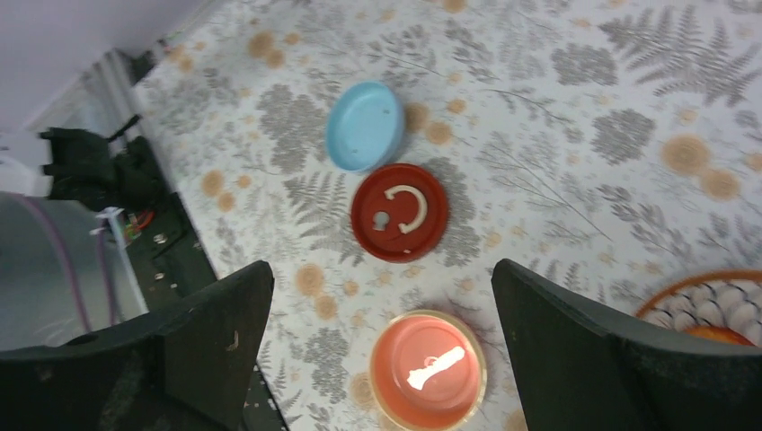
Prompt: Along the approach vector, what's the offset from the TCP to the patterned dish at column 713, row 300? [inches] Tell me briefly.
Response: It's 3.2 inches.

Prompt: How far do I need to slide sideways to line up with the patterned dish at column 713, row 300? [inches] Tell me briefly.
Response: Around 11.4 inches right.

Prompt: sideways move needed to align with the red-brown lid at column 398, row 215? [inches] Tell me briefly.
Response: Maybe 0.6 inches right.

